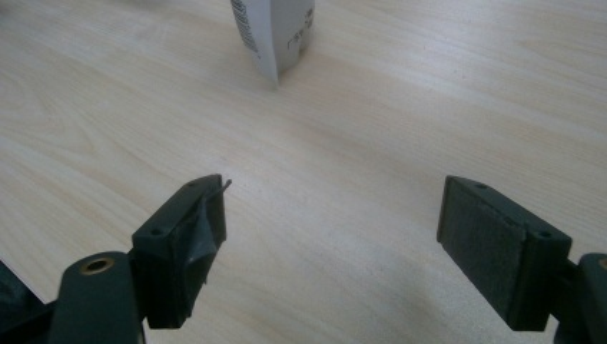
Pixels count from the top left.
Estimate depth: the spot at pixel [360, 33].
The depth of the spot at pixel [360, 33] is 207 mm.
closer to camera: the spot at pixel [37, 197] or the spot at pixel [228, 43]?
In this photo, of the spot at pixel [37, 197] and the spot at pixel [228, 43], the one closer to the camera is the spot at pixel [37, 197].
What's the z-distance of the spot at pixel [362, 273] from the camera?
The spot at pixel [362, 273] is at a depth of 127 mm.
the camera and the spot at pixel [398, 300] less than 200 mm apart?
Yes
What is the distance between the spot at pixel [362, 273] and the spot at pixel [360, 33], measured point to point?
Taking depth into account, the spot at pixel [362, 273] and the spot at pixel [360, 33] are 156 mm apart.
